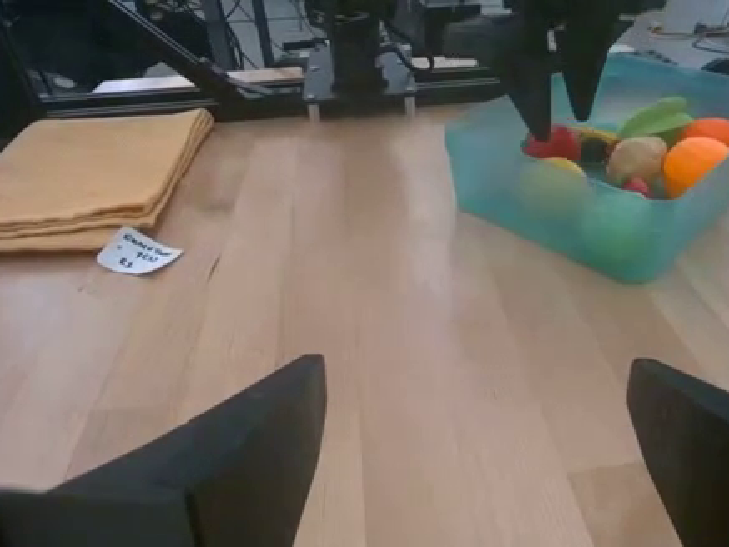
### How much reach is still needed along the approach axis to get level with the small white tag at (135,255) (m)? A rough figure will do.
0.28 meters

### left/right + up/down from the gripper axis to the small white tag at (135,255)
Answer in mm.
Left 226 millimeters, down 56 millimeters

